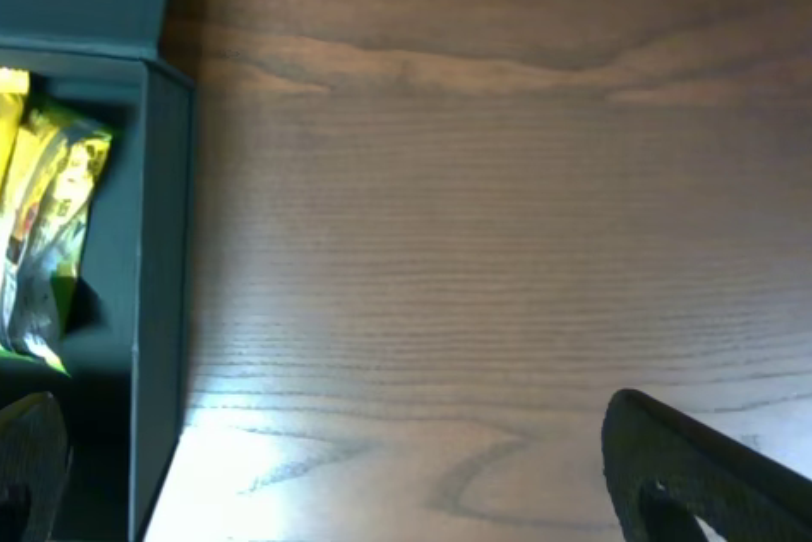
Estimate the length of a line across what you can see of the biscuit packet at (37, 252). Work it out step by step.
Physical size ≈ 11.0 cm
Edges: (17, 358), (65, 109)
Apparent size = sqrt((65 - 17)^2 + (358 - 109)^2) = 254 px
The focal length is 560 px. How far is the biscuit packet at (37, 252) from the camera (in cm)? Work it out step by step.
Distance from the camera = focal length * physical size / apparent size = 560 * 11.0 / 254 = 24.3 cm
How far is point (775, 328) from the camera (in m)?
0.298
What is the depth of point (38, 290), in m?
0.244
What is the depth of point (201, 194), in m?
0.267
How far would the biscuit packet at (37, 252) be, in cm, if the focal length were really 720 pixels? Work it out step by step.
Distance from the camera = focal length * physical size / apparent size = 720 * 11.0 / 254 = 31.2 cm
